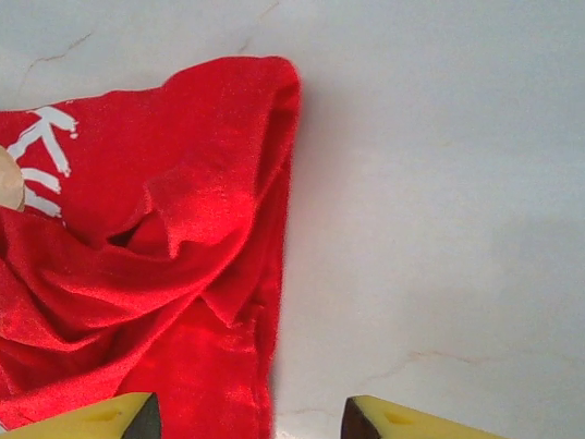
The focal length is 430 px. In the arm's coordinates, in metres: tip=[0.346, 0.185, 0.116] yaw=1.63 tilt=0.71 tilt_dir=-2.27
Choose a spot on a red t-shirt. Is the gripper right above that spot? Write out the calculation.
Red t-shirt: at (137, 273)
Where the gripper would land: (378, 340)
Error right in the image ~ -0.102 m
Error up in the image ~ 0.027 m
Image right, in the arm's axes = (cos(yaw), sin(yaw)) = (cos(1.63), sin(1.63)) = (-0.059, 0.998)
Image up, in the arm's axes = (-sin(yaw), cos(yaw)) = (-0.998, -0.059)
Move = error right * image right + error up * image up = -0.102 * (-0.059, 0.998) + 0.027 * (-0.998, -0.059) = (-0.021, -0.103) m
New position = tip + move = (0.346, 0.185) + (-0.021, -0.103) = (0.325, 0.082) m
Length of the move = sqrt((-0.021)**2 + (-0.103)**2) = 0.105 m
Lined up (within 0.02 m)? 0.105 >= 0.02, so no
